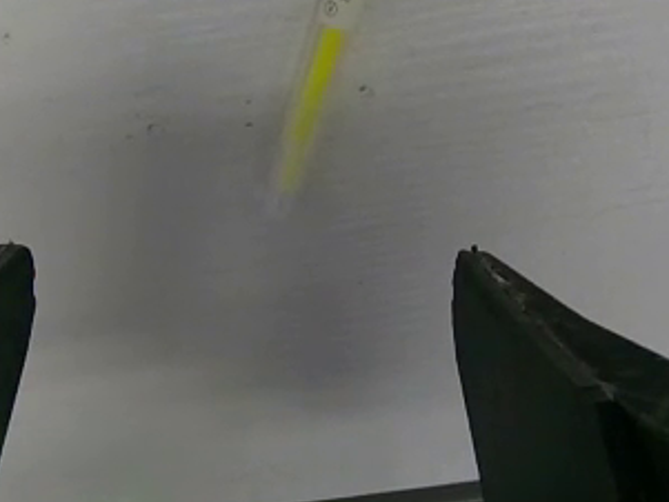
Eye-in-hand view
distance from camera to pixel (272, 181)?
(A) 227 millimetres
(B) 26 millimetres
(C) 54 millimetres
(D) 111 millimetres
A
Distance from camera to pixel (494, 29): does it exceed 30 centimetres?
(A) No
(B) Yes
A
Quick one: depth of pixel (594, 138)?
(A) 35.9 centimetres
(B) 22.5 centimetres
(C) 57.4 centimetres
B
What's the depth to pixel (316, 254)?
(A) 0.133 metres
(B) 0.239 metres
B
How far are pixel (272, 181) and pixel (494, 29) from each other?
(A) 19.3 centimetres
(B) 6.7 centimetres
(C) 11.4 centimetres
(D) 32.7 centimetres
B
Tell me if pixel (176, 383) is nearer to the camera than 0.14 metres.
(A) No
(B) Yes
A
